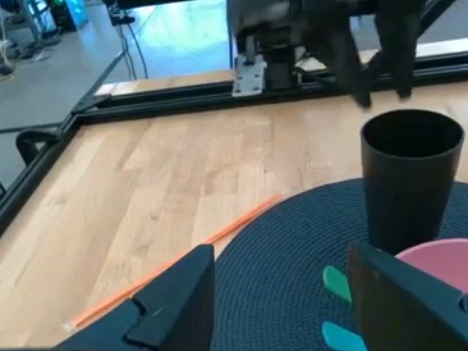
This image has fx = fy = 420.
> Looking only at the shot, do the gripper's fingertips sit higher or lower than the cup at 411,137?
lower
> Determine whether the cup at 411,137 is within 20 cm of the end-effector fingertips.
no
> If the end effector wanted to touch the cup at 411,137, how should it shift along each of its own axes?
right by 13.8 cm / down by 2.9 cm / forward by 25.7 cm
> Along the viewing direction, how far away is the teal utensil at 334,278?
approximately 26.8 cm
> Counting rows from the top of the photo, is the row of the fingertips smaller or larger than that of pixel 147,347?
smaller
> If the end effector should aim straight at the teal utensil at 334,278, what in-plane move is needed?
right by 5.0 cm / down by 9.3 cm
